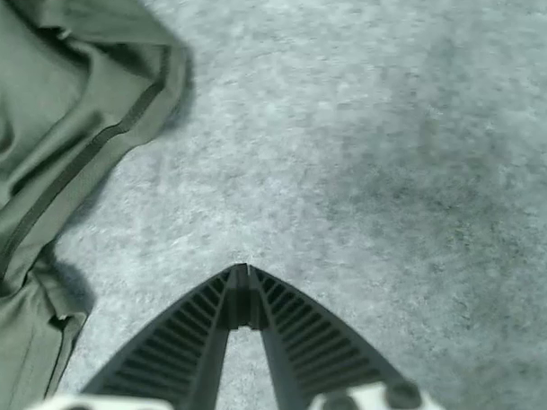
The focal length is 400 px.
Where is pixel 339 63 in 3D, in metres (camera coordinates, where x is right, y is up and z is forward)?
(0.036, 0.077, 0.221)

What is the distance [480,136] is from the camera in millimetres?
216

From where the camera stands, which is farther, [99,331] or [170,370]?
[99,331]

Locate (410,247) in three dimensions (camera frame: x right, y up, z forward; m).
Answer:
(0.074, -0.023, 0.219)

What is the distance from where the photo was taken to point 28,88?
7.98 inches

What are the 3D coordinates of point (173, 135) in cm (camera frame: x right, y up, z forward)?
(-5.6, 3.9, 22.9)

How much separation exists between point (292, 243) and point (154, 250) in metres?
0.078

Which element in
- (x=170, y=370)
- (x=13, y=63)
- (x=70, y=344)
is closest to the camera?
(x=170, y=370)

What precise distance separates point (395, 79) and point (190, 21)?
0.383 ft

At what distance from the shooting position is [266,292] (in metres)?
0.119

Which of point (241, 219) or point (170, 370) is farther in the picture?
point (241, 219)

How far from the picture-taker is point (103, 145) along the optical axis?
0.220 meters

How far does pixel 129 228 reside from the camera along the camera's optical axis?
0.231 metres

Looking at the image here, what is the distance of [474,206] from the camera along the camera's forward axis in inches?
8.53

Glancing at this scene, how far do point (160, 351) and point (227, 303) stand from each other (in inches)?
1.14

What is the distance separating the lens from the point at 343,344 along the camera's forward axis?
0.304 ft

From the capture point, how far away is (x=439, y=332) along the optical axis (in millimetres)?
217

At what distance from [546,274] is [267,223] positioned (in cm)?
14.9

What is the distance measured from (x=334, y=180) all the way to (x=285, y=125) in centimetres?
4.1

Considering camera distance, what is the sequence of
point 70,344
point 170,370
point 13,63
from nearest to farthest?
point 170,370
point 13,63
point 70,344

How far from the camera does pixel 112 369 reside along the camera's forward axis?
86 millimetres

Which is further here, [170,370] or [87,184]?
[87,184]

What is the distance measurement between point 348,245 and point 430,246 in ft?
0.142
